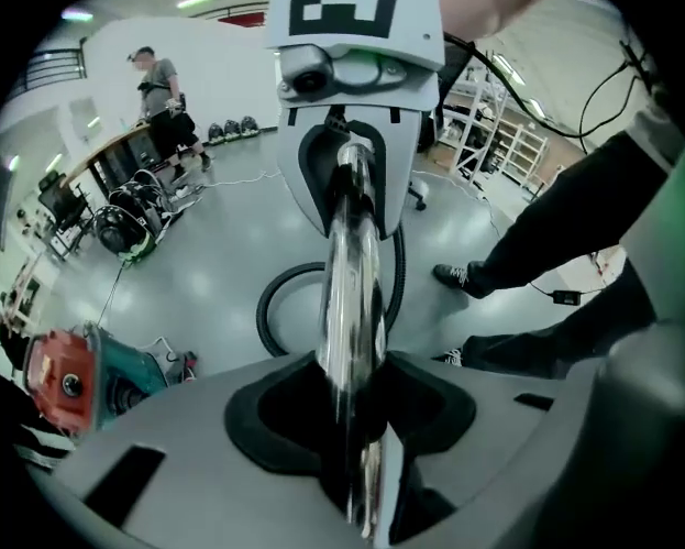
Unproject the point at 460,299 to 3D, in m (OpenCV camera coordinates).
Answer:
(0.533, 0.117, 0.656)

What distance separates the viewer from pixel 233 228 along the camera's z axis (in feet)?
2.802

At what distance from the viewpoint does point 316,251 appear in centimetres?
77.3

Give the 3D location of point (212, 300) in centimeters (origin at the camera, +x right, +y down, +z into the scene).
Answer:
(-54.1, 11.2, 59.3)

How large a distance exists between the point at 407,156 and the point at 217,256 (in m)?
0.926

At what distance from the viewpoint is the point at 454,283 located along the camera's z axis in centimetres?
66.9

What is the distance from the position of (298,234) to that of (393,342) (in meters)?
0.669

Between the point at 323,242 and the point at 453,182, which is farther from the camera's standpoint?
the point at 453,182

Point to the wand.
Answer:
[351, 280]

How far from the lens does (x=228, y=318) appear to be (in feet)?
1.833

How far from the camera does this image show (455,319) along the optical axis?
599mm

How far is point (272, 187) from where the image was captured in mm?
1142

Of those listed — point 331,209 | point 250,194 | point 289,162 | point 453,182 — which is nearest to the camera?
point 289,162

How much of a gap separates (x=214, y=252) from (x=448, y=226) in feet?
4.625

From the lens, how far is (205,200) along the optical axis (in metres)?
1.050

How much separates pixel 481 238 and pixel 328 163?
4.183 feet

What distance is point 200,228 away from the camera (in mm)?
854

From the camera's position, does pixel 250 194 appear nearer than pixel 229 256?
No
